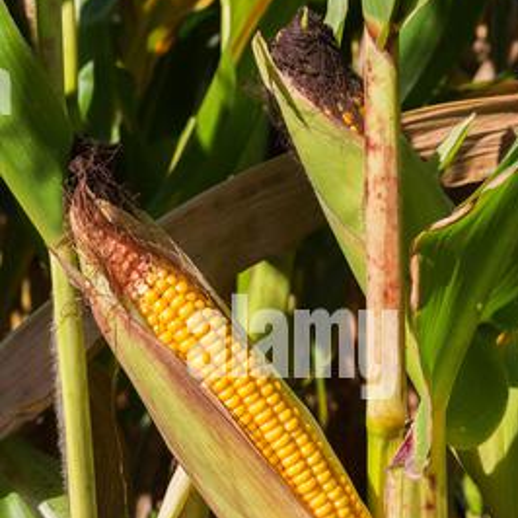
Please tell me the depth of the green husk leaf @ (246, 485) as seen from the camera. I need it in centimetres. Just the number.
=> 88.6
Report the depth value at the thin stem @ (384, 267). I need it in centimetres. Just the number.
=> 85.0
